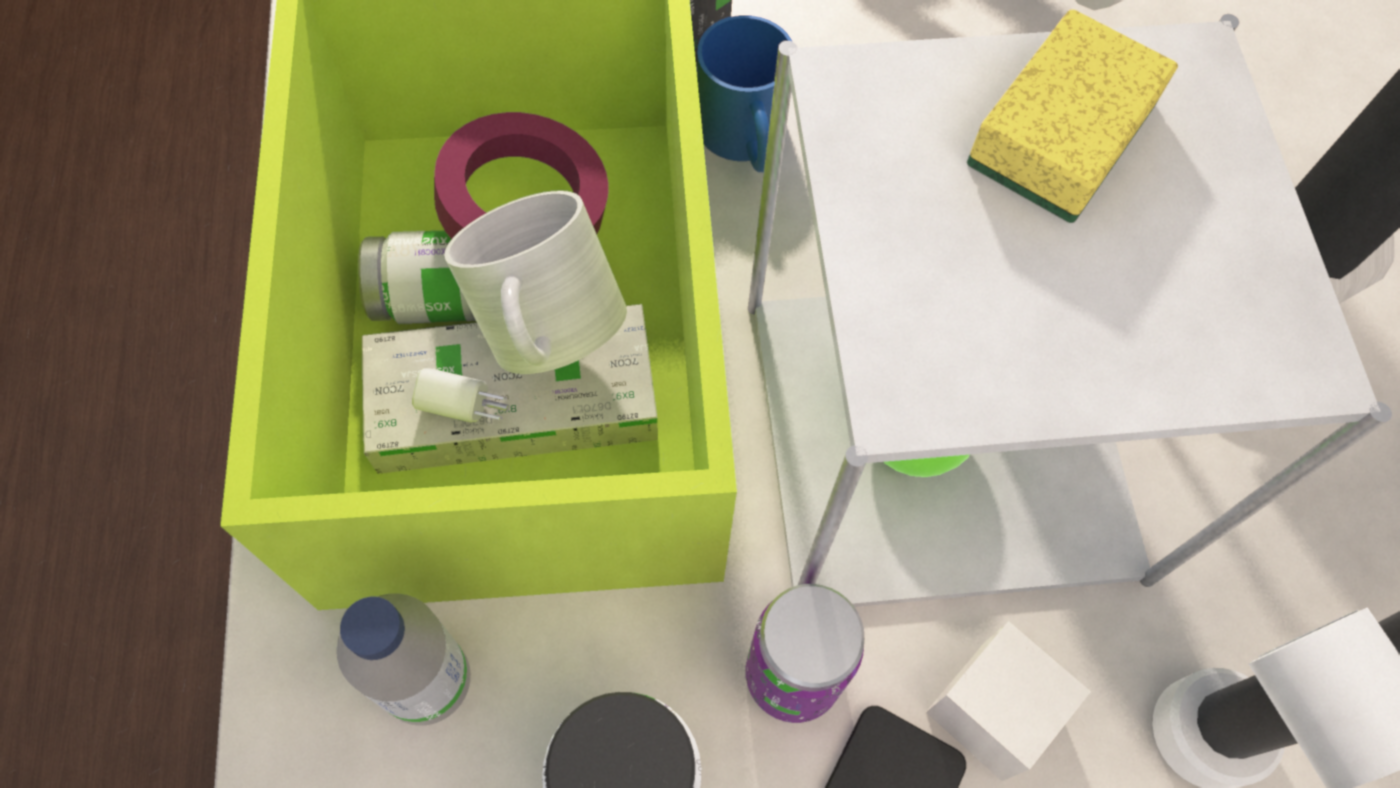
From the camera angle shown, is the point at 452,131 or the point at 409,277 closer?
the point at 409,277

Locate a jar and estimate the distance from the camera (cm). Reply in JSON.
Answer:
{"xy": [804, 652], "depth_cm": 60.4}

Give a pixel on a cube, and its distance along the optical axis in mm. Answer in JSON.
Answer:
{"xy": [1008, 703], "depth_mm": 645}

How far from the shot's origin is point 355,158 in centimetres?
83.8

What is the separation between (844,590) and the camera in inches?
28.42

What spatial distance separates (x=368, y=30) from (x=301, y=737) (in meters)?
0.463

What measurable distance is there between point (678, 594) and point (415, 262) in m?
0.280

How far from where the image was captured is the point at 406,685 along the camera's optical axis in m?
0.601

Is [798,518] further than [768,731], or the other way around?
[798,518]

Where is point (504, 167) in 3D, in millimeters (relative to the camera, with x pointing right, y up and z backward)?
(-150, 173, -863)

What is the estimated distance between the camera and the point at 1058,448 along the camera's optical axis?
2.515 ft

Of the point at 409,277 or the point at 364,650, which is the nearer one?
the point at 364,650

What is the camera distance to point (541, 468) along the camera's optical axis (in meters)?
0.760

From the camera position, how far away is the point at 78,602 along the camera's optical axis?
1.365 meters

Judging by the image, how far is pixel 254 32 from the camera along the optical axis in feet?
5.724

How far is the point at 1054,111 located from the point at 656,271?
1.197 feet

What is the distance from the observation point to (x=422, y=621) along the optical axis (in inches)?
23.90

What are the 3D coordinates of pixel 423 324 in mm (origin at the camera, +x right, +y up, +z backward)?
(-197, 50, -804)

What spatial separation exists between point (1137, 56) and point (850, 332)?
19.6cm
